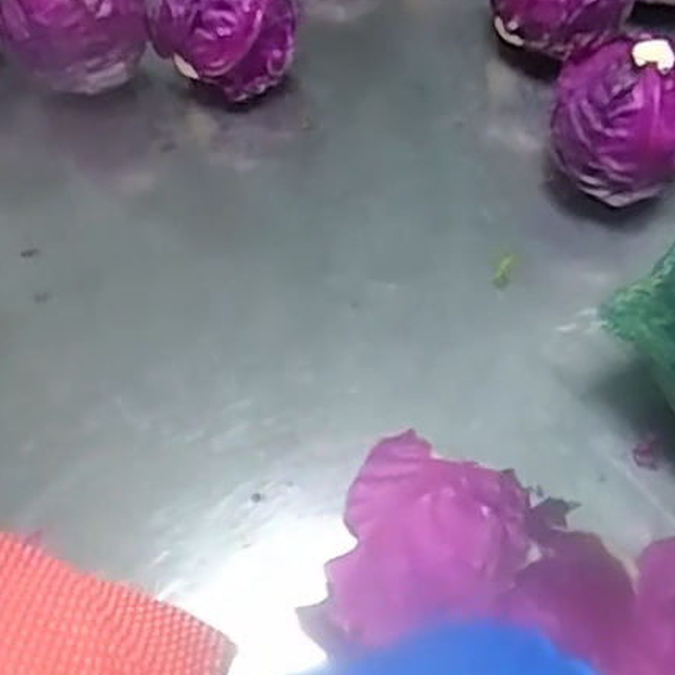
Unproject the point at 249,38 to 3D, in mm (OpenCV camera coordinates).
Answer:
(-61, -213, 706)

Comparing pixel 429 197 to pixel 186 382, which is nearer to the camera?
pixel 186 382

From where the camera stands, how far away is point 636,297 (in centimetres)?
53.7

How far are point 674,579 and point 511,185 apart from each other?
323mm

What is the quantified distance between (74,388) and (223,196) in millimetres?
182

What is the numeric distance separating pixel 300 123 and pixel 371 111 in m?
0.055

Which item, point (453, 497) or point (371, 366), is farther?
point (371, 366)

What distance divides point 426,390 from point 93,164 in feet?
1.043

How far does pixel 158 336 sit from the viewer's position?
0.647m

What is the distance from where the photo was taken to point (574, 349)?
622 mm

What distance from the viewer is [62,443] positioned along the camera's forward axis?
60.8 centimetres

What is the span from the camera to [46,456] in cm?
60.3

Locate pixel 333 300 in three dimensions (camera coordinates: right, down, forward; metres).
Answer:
(-0.002, -0.025, 0.658)

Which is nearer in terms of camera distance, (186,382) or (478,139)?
(186,382)

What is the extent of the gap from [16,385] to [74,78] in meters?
0.226

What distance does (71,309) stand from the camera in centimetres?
66.0

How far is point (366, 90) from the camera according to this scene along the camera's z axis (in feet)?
2.507

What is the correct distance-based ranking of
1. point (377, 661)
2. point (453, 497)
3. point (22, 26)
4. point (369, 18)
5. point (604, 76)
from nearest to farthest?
1. point (377, 661)
2. point (453, 497)
3. point (604, 76)
4. point (22, 26)
5. point (369, 18)

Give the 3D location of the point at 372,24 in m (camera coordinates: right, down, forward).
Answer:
(0.031, -0.267, 0.836)

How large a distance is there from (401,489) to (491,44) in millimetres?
393

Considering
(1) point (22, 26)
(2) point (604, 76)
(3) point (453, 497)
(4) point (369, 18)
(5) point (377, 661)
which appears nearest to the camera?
(5) point (377, 661)

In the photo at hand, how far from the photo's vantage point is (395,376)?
625 millimetres

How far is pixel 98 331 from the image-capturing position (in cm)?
65.0
